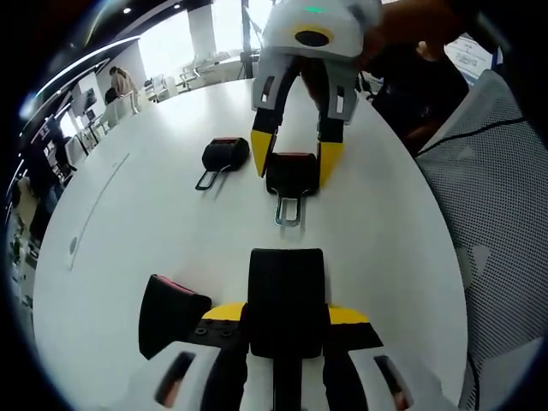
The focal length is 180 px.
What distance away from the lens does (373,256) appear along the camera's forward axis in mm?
139

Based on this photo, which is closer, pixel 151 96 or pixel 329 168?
pixel 329 168

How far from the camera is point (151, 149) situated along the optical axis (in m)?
0.259

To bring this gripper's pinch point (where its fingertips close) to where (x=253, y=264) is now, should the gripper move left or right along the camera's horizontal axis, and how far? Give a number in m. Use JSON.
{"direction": "left", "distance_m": 0.023}

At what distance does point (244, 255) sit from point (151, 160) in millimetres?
251

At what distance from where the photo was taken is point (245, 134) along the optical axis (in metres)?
0.247

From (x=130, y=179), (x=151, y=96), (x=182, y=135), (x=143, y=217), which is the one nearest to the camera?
(x=143, y=217)

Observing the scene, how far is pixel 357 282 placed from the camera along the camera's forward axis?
0.128 m

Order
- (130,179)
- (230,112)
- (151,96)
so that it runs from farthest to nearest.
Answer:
1. (151,96)
2. (230,112)
3. (130,179)

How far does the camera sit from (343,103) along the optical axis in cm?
13.7

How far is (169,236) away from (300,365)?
0.163 metres

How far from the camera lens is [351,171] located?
0.195 m

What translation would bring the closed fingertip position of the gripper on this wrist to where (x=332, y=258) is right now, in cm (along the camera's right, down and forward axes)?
(3.6, -2.7, 2.6)

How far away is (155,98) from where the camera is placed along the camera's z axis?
7.840 ft

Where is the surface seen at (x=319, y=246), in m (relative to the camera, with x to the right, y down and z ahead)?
(0.030, 0.023, 0.147)

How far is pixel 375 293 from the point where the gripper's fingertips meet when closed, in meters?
0.069

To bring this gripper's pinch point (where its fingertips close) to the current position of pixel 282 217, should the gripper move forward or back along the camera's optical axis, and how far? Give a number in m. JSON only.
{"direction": "forward", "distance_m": 0.046}

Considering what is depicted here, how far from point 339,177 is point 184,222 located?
0.564 ft

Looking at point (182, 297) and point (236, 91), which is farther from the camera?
point (236, 91)

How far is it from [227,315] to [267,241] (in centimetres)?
7.6

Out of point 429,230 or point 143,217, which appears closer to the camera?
point 429,230

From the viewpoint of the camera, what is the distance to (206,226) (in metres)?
0.161

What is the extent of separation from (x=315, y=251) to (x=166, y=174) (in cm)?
22.5

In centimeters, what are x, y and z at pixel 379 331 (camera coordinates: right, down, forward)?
(7.3, 8.6, 10.5)

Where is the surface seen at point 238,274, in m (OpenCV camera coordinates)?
(-0.036, 0.044, 0.136)

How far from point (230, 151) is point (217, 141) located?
0.030m

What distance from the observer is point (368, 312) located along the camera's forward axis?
0.114 meters
